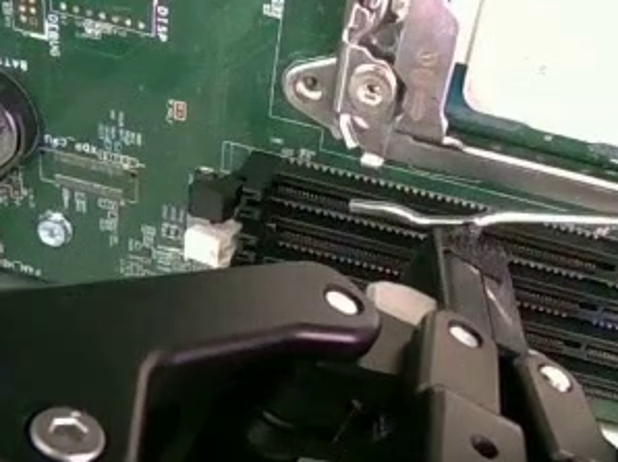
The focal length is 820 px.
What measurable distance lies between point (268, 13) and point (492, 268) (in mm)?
61

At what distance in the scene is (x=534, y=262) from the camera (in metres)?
0.16

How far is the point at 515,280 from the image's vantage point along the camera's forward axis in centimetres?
16.5

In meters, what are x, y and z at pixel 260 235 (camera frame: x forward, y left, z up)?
(0.165, 0.009, -0.001)

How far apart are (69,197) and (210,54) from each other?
0.05 m

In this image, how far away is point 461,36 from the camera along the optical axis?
0.14 m

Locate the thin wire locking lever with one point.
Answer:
(604, 222)

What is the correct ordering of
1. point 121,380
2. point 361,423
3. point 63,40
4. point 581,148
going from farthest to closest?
point 63,40
point 581,148
point 361,423
point 121,380

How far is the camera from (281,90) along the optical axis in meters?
0.16

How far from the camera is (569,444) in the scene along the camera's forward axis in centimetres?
10.3

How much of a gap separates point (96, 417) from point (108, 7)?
104mm

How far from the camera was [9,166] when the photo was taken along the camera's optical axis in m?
0.18

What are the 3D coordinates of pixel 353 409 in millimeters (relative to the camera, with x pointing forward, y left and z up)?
(110, -6, -24)

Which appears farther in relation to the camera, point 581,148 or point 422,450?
point 581,148

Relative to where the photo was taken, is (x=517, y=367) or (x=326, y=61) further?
(x=326, y=61)

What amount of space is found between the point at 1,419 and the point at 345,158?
102mm

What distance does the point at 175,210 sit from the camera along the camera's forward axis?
0.594 feet

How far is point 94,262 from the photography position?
0.19 meters
